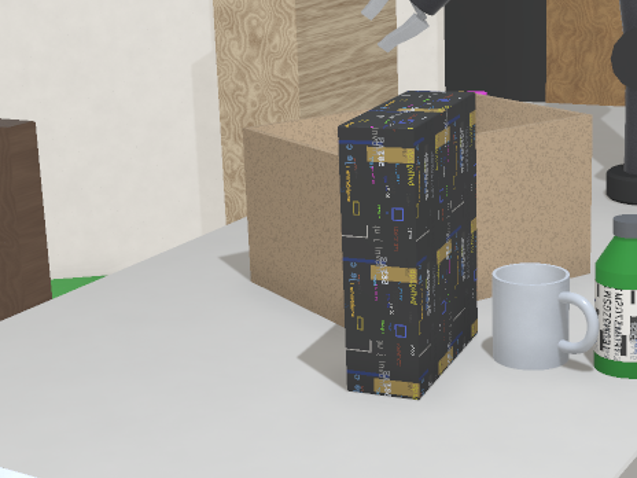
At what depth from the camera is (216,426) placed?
42.05 inches

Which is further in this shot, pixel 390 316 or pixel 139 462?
pixel 390 316

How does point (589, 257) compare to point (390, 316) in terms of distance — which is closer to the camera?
point (390, 316)

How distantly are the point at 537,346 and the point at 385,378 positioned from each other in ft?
0.47

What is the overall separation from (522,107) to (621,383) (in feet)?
1.39

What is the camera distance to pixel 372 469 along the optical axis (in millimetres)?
985

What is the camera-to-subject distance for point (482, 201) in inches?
52.27

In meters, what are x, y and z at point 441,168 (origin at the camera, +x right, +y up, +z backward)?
(0.102, 0.059, -1.118)

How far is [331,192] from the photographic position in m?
1.26

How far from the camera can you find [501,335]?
117.1 centimetres

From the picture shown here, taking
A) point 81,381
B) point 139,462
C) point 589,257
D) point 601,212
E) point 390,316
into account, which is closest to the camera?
point 139,462

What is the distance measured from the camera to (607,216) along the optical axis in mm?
1646

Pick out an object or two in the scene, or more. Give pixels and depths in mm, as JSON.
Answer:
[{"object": "box", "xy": [408, 239], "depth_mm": 1072}, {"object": "mug", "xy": [537, 316], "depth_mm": 1151}, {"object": "bottle", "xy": [630, 302], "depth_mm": 1121}]

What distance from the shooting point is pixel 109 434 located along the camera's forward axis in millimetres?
1058

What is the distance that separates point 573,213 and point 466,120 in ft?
0.88

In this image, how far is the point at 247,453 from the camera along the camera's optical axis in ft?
3.33

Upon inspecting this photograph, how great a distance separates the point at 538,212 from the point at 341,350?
0.28m

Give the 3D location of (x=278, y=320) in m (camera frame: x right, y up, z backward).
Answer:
(-0.040, -0.081, -1.314)
